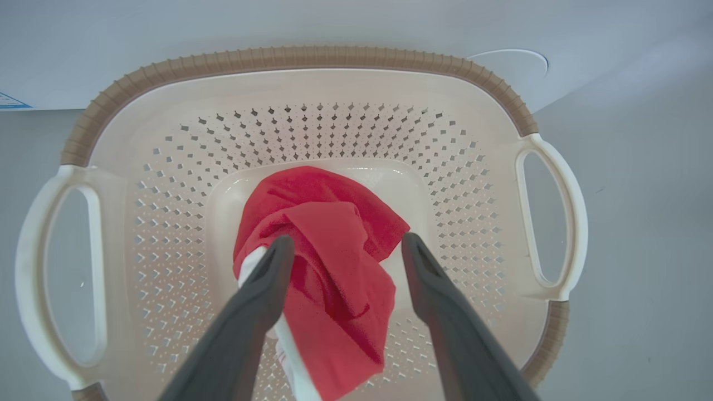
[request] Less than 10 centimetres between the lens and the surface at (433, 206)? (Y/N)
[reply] N
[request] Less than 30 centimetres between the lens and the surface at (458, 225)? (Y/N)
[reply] Y
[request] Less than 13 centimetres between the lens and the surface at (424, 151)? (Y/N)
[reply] N
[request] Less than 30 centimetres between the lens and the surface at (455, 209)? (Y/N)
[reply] Y
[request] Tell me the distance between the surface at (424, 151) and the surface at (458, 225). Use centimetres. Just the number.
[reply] 7.0
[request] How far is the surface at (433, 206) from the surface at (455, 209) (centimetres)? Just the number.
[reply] 2.6
